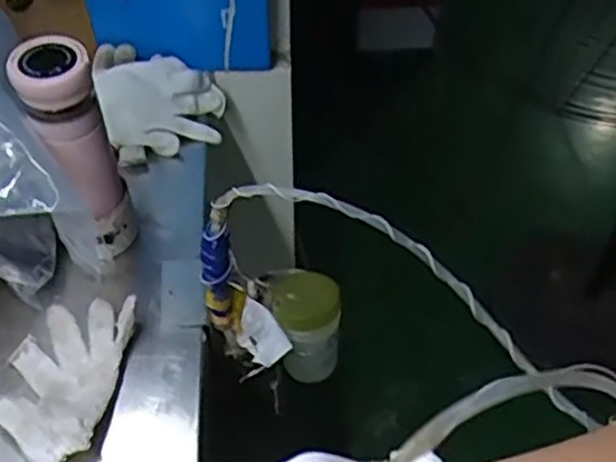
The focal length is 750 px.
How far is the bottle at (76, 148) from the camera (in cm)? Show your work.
Opposite edges: (31, 37), (131, 244)
Physical size ~ 22.0 cm
Apparent size = sqrt((131 - 31)**2 + (244 - 37)**2) = 230 px
Depth = focal length * physical size / apparent size = 750 * 22.0 / 230 = 71.7 cm
